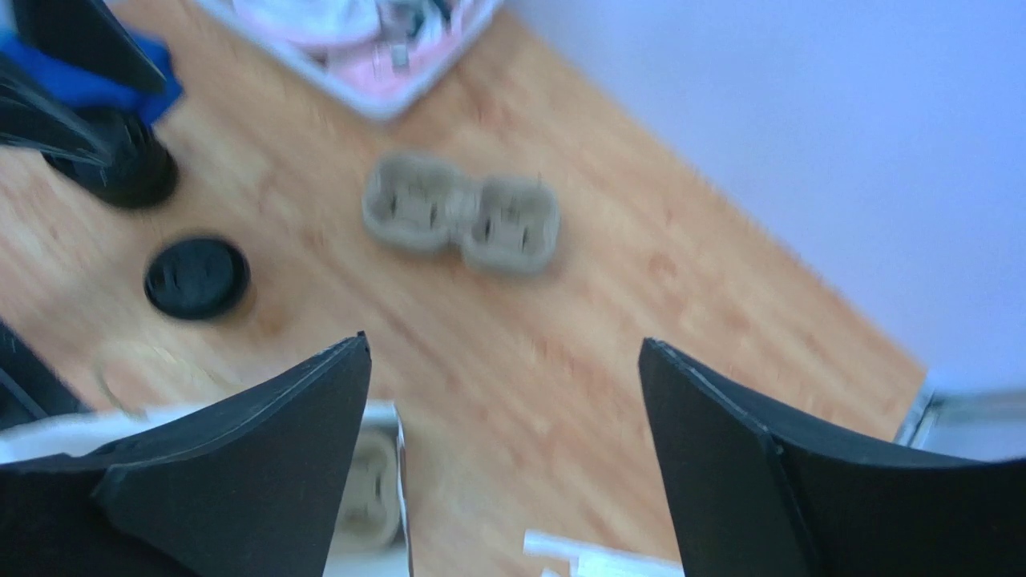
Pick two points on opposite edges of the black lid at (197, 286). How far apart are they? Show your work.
Actual span ≈ 7.8 cm
Opposite edges: (195, 237), (199, 319)
Span in the image = sqrt((199 - 195)^2 + (319 - 237)^2) = 82 px
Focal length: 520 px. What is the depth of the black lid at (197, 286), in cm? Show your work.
Depth = focal length * actual span / span in the image = 520 * 7.8 / 82 = 49.5 cm
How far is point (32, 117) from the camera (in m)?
0.25
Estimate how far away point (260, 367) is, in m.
0.55
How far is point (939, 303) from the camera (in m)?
0.61
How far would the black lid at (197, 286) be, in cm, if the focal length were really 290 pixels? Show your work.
Depth = focal length * actual span / span in the image = 290 * 7.8 / 82 = 27.6 cm
